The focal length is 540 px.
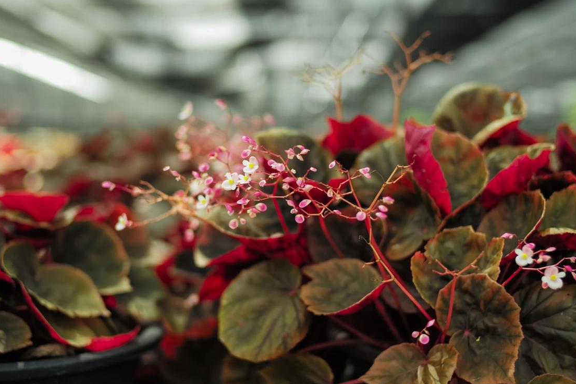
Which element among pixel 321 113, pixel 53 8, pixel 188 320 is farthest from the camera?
pixel 321 113

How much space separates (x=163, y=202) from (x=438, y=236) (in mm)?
941

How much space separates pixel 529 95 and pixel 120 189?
17.2 feet

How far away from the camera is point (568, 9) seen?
13.9 feet

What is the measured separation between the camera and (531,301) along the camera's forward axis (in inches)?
23.3

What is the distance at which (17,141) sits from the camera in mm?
2201

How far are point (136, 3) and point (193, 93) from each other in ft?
34.1

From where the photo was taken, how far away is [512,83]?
19.0ft

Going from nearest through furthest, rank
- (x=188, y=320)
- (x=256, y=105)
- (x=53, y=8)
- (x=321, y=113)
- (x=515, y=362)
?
(x=515, y=362), (x=188, y=320), (x=53, y=8), (x=321, y=113), (x=256, y=105)

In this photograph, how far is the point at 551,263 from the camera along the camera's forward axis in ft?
2.06

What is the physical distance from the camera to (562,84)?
4.81m

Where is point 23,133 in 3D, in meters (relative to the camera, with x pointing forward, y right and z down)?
(5.17, -2.58, -0.57)

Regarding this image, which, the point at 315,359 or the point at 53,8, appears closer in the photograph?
the point at 315,359

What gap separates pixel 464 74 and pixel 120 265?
269 inches

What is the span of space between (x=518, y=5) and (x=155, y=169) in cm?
474

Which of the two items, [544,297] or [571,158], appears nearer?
[544,297]

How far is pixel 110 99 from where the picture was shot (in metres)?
9.99

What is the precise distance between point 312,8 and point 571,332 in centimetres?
578

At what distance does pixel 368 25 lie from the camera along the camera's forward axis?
6.24 metres

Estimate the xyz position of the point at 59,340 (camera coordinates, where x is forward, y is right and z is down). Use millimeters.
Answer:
(678, -294, 191)

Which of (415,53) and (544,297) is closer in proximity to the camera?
(544,297)

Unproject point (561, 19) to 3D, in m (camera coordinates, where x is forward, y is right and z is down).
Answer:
(4.27, 2.12, -1.35)

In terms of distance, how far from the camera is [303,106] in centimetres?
1204
